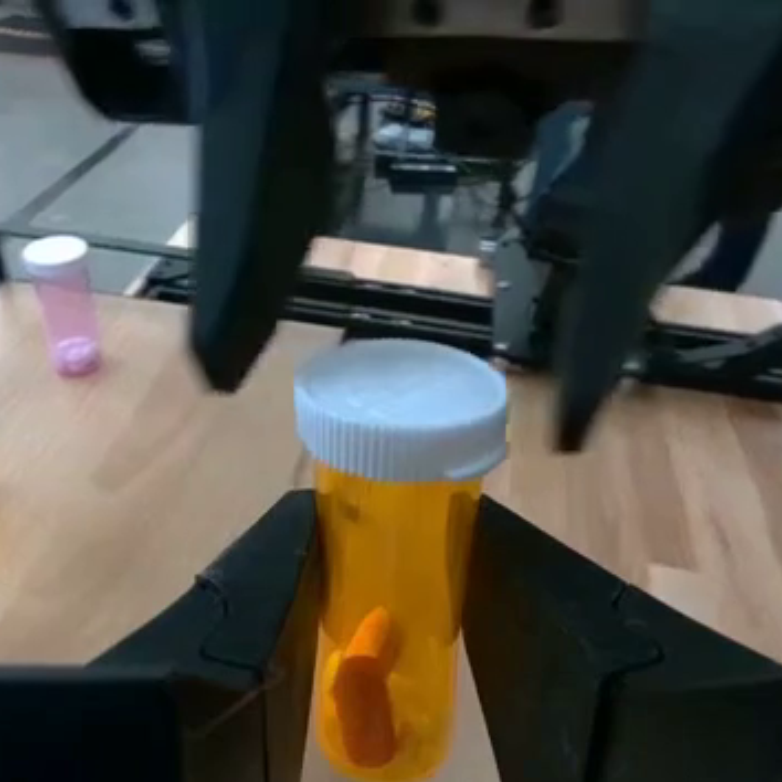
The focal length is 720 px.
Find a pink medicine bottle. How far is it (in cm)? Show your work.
Location: (56, 255)
Endpoints: (53, 236), (70, 376)
Apparent span = sqrt((70 - 53)**2 + (376 - 236)**2) = 141 px
Actual span ~ 6.5 cm
Distance = focal length * actual span / apparent span = 720 * 6.5 / 141 = 33.2 cm
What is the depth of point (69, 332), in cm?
33.5
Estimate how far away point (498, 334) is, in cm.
61.8
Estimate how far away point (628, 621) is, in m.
0.067
